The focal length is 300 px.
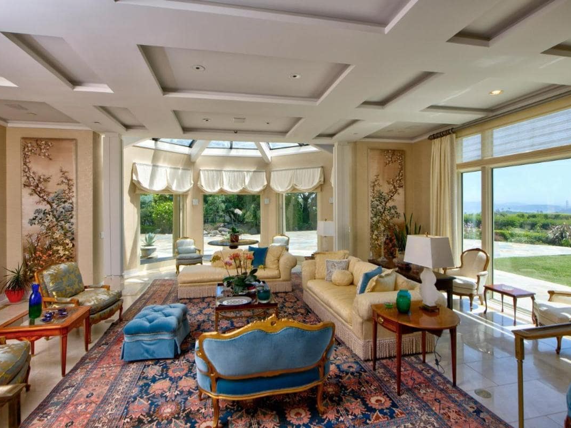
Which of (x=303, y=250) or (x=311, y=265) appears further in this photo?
(x=303, y=250)

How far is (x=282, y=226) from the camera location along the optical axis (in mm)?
9588

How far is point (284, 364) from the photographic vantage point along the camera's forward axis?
7.25 ft

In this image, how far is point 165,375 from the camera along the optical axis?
3010 mm

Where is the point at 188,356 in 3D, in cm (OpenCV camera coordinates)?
(-109, 159, 339)

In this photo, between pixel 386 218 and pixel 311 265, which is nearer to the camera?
pixel 311 265

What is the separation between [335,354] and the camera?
3367 millimetres

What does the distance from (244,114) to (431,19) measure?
10.4 feet

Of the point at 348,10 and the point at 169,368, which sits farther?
the point at 169,368

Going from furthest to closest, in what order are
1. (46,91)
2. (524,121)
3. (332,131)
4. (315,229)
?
(315,229) > (332,131) > (524,121) > (46,91)

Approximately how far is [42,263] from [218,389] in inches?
215

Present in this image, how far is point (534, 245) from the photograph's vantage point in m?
4.72

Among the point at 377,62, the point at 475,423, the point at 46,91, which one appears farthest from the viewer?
the point at 46,91

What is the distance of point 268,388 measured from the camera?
2.24m

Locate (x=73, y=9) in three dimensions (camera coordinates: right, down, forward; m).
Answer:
(-1.56, -1.50, 2.24)

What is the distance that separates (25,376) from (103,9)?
3.11 metres

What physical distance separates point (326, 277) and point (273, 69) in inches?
126

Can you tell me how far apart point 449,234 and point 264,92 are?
175 inches

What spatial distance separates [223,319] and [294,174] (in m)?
5.38

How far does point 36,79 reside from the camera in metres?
3.49

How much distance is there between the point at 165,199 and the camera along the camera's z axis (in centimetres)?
892

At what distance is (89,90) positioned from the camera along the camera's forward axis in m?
3.82

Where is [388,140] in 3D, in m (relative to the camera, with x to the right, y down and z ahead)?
(2.43, -1.73, 7.04)
